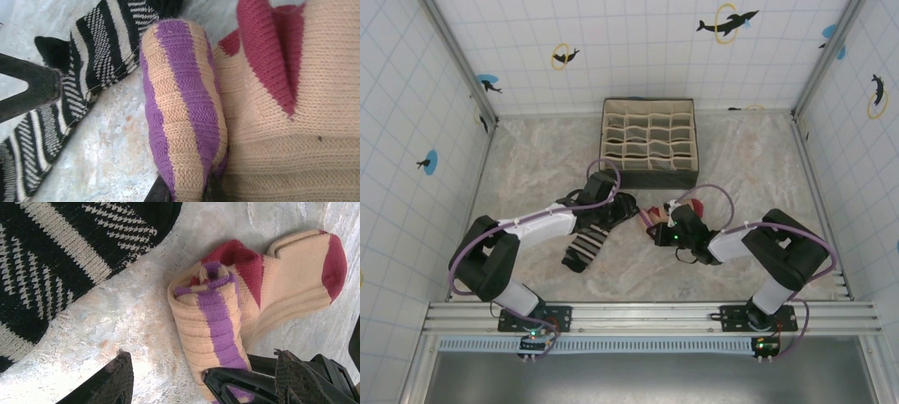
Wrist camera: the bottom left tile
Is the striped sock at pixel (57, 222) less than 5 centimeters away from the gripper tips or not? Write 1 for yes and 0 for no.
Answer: 0
